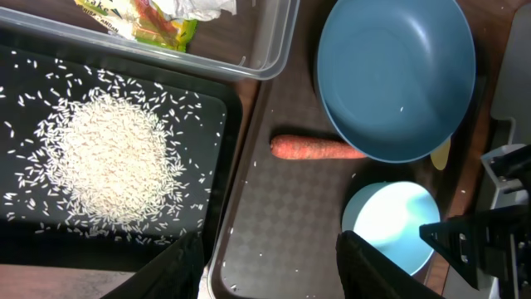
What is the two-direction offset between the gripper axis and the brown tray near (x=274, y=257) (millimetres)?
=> 9 to the right, 187 down
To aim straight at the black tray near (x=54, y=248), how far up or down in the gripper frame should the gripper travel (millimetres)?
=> 122 down
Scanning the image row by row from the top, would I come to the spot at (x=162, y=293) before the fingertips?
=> no
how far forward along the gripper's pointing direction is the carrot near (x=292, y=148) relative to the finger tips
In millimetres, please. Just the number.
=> 188
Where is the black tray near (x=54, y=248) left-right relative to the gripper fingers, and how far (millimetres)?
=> 200 to the left
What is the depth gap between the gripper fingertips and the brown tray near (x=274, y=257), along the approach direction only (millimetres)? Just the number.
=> 163
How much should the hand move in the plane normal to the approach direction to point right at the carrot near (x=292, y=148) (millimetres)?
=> 27 to the right, 53 down
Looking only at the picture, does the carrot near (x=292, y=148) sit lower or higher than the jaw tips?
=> higher
